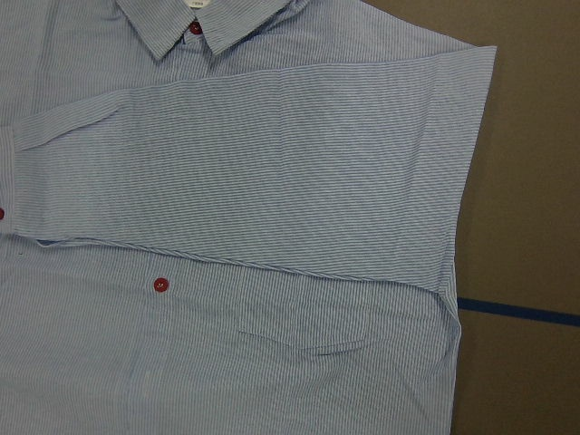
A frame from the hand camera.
Q1. How far away from the viewer does pixel column 536, row 87 sit? In cm, please. Just the number.
A1. 37.8

Q2. Is pixel column 266, row 169 in excess of 20 cm from the lens?
A2. Yep.

Q3. Please give distance of pixel column 282, row 394 from pixel column 245, row 375. In cm, please. Just the number.
A3. 3.6

Q4. How far away does pixel column 245, row 375 sit from the point where this was shot? In cm, please. Just the number.
A4. 36.6

